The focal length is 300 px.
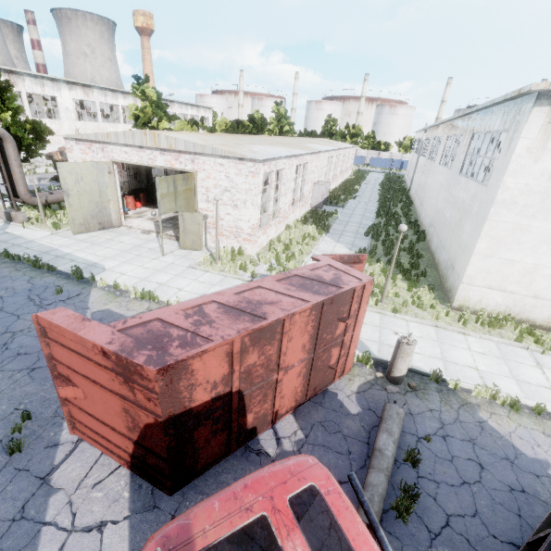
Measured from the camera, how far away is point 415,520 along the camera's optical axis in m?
5.51

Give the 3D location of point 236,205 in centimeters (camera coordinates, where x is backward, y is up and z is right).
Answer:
(-1554, 370, -204)

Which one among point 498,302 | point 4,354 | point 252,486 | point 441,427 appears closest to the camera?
point 252,486

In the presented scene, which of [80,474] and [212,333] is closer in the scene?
[212,333]

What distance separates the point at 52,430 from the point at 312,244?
50.8 ft

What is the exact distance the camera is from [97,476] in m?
5.64

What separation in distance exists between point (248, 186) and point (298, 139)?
954 inches

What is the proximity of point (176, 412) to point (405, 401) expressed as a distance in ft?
20.3

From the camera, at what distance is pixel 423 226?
78.3 ft

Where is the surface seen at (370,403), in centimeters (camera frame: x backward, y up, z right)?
(-788, -338, 253)

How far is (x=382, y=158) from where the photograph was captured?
2852 inches

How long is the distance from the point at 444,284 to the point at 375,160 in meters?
67.2

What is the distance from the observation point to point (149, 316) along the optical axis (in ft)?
17.1

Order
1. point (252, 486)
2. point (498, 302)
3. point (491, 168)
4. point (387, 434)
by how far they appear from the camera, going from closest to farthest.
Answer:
1. point (252, 486)
2. point (387, 434)
3. point (498, 302)
4. point (491, 168)

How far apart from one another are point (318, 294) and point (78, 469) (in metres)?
5.89

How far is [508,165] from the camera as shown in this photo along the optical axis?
10.3 m

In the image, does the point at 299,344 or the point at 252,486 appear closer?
the point at 252,486

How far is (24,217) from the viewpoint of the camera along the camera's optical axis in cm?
1800

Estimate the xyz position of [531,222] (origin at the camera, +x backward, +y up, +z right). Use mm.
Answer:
(-10694, 1885, 9100)

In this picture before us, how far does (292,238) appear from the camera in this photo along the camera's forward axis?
63.9ft

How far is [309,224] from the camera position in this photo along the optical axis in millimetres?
22055

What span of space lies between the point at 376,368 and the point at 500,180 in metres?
8.08

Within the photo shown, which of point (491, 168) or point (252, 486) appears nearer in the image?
point (252, 486)
